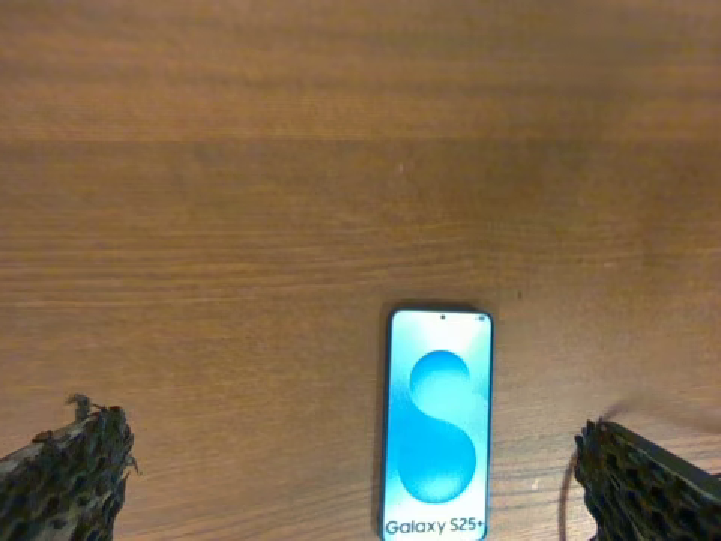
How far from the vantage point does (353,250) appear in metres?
0.34

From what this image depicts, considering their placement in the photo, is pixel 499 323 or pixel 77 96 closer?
pixel 77 96

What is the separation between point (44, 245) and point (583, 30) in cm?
42.5

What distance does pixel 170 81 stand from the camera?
31.9 centimetres

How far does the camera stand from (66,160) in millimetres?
303

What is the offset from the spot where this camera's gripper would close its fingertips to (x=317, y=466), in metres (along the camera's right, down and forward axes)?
(-0.028, 0.095, 0.226)

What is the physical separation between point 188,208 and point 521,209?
239 mm

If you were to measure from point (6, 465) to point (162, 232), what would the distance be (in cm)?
26.0

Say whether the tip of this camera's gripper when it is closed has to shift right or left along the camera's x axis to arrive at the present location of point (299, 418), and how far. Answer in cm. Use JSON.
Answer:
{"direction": "left", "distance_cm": 4.0}

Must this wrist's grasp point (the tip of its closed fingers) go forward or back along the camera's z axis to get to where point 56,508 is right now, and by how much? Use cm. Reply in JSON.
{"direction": "back", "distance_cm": 1.7}

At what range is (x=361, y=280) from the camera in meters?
0.34

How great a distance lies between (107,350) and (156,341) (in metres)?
0.03

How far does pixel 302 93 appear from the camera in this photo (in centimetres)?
33.8

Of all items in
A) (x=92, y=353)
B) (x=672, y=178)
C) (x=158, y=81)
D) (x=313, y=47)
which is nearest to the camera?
(x=92, y=353)

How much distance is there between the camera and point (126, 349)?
0.990 feet

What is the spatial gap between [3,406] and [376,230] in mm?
252

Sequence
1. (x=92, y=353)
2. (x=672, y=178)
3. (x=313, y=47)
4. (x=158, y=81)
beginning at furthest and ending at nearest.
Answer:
(x=672, y=178)
(x=313, y=47)
(x=158, y=81)
(x=92, y=353)

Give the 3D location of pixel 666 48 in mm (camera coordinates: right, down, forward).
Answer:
(259, -188, 408)

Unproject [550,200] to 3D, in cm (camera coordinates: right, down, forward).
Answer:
(14.6, -5.4, 37.3)

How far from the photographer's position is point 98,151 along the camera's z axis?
307 mm

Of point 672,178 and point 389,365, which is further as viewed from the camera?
point 672,178

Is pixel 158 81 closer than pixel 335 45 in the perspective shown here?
Yes

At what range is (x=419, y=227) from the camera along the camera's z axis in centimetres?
34.9

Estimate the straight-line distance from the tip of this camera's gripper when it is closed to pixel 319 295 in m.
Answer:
0.24

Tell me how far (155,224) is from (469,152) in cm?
22.5

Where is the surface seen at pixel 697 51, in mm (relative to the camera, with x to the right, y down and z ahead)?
(291, -189, 415)

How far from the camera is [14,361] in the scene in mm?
288
